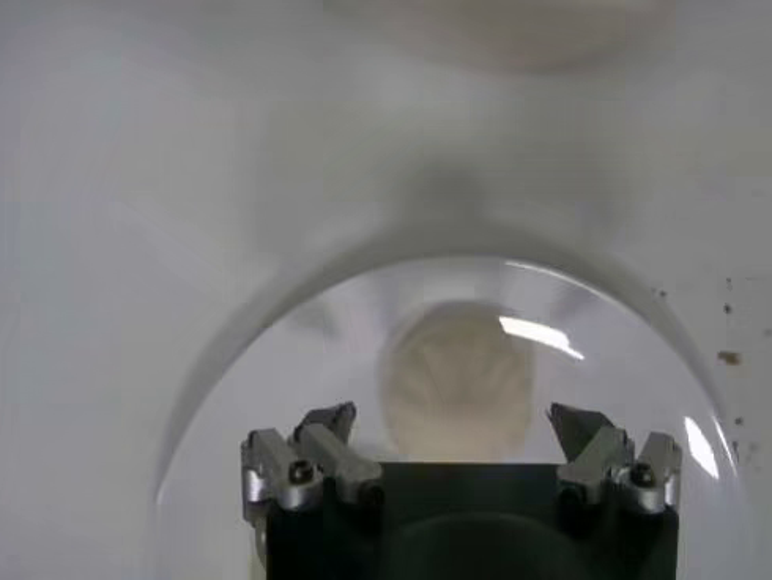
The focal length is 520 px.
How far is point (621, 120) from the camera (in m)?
0.308
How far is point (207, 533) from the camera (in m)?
0.259
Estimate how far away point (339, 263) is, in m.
0.286
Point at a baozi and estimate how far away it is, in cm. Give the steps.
Location: (459, 379)
Endpoints: (382, 375), (533, 388)
Size in the image = sqrt((533 - 382)^2 + (388 - 375)^2) = 152 px
Physical size ≈ 8.3 cm
Depth = focal length * physical size / size in the image = 520 * 8.3 / 152 = 28.4 cm
